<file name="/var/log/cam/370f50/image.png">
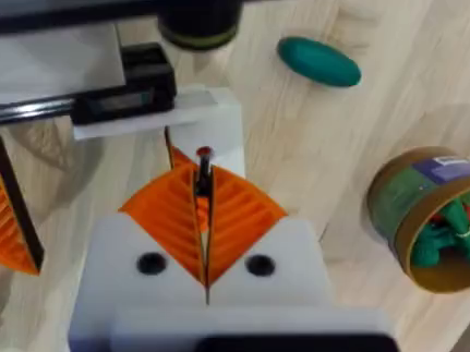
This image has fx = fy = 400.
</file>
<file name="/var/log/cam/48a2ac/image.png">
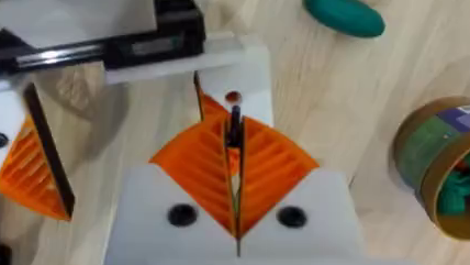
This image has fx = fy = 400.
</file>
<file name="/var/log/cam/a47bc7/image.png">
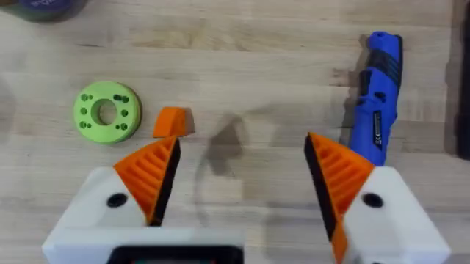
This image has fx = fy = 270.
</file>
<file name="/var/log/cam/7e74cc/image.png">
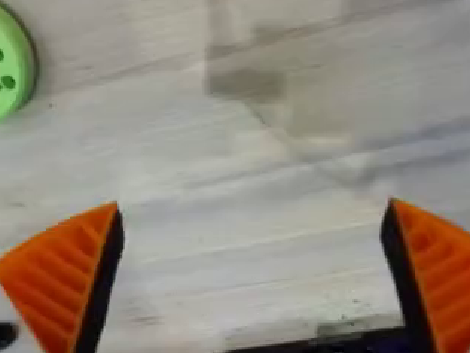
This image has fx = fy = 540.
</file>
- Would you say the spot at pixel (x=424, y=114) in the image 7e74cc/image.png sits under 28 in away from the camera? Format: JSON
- {"value": true}
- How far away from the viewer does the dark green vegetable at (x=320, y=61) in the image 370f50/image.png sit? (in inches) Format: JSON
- {"value_in": 14.9}
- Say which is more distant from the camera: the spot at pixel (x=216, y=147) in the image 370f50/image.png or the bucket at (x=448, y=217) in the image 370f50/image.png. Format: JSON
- {"value": "bucket at (x=448, y=217) in the image 370f50/image.png"}
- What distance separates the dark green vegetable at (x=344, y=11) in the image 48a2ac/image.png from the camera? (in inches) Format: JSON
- {"value_in": 14.9}
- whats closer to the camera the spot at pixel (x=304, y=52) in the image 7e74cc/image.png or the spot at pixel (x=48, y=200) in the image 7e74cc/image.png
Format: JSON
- {"value": "spot at pixel (x=304, y=52) in the image 7e74cc/image.png"}
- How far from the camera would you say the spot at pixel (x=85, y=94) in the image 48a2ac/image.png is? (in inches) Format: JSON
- {"value_in": 15.5}
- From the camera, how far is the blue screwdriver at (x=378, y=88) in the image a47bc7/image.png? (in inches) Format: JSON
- {"value_in": 13.8}
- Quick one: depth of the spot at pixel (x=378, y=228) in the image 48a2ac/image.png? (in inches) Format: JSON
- {"value_in": 21.9}
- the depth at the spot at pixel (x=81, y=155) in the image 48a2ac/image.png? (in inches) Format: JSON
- {"value_in": 16.6}
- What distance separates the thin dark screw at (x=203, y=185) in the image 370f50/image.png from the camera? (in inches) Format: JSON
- {"value_in": 7.4}
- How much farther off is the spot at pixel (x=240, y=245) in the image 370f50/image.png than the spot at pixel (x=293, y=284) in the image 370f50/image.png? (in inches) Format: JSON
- {"value_in": 0.9}
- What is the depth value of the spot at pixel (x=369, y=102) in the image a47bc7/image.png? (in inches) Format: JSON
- {"value_in": 13.8}
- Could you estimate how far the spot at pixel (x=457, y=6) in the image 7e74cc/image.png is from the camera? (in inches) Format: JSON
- {"value_in": 13.4}
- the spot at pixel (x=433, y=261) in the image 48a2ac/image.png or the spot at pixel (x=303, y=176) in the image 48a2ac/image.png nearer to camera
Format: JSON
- {"value": "spot at pixel (x=303, y=176) in the image 48a2ac/image.png"}
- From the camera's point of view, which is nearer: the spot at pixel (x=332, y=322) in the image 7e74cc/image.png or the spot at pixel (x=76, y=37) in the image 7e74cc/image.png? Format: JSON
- {"value": "spot at pixel (x=76, y=37) in the image 7e74cc/image.png"}
